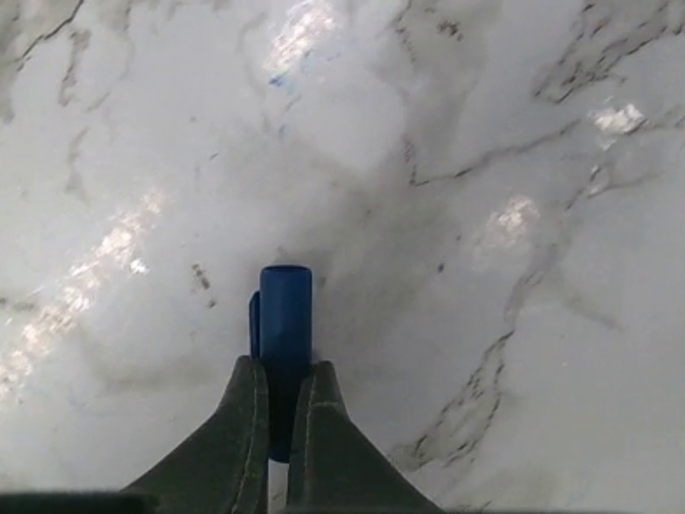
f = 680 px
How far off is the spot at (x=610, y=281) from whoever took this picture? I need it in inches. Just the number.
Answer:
6.1
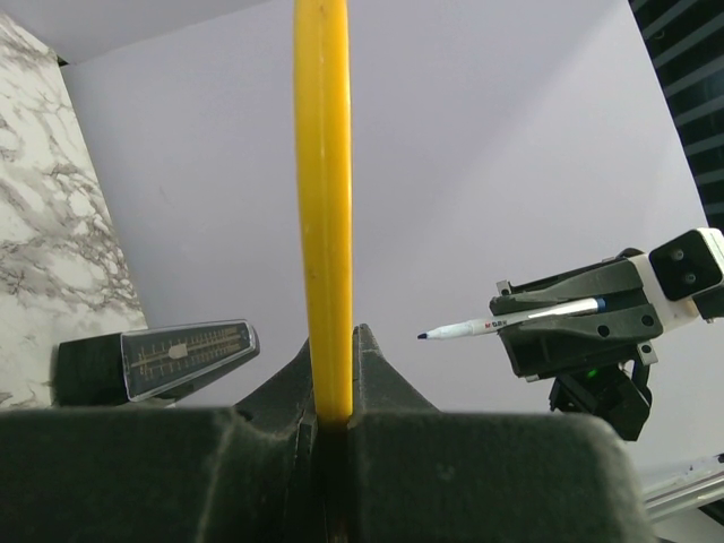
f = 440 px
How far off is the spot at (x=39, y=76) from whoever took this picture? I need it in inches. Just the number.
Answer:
24.9
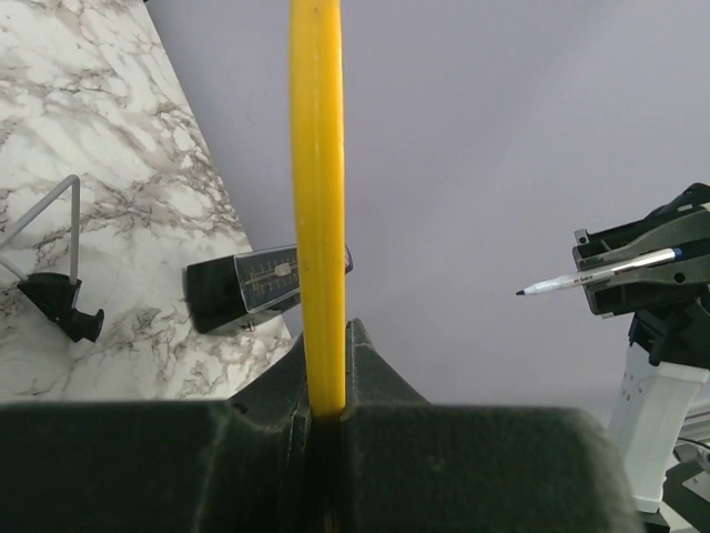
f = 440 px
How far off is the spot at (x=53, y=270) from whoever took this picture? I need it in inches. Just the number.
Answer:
15.0
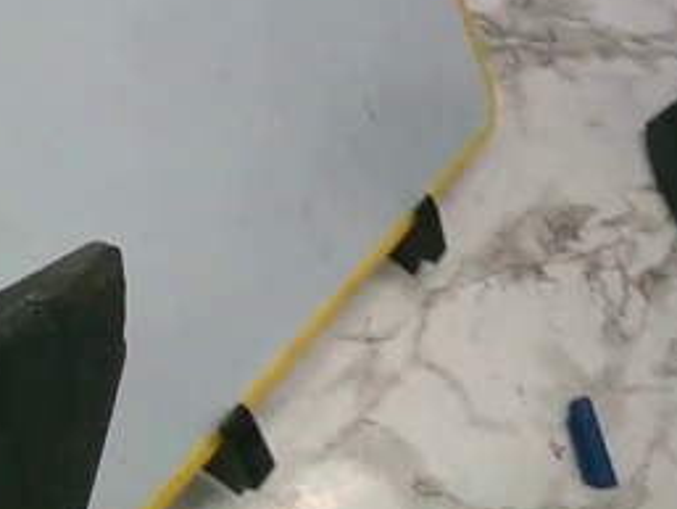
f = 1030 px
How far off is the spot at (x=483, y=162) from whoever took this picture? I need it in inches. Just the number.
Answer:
21.7
